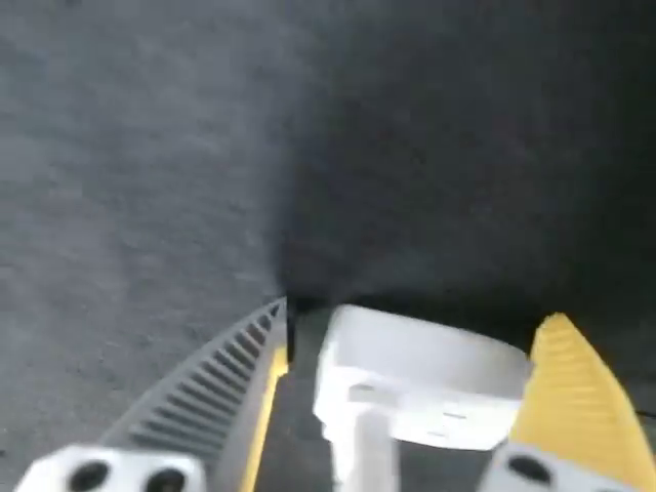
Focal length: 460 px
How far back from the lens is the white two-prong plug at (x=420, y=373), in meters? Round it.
Approximately 0.11 m.
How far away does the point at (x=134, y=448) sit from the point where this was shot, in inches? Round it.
Estimated at 3 in.
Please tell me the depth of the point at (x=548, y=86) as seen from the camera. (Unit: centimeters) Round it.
About 7 cm from the camera.
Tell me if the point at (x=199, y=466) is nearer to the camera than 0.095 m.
yes
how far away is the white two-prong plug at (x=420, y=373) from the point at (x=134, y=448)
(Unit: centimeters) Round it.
6 cm or so.
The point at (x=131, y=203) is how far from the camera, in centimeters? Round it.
About 10 cm.
